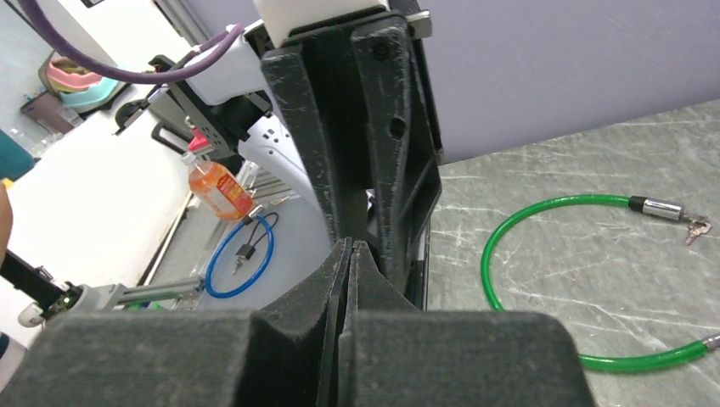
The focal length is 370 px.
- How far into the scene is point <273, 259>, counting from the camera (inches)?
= 30.5
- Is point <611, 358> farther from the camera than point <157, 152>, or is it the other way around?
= point <157, 152>
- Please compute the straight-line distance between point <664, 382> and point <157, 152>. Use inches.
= 128.7
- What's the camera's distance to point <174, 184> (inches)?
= 118.3
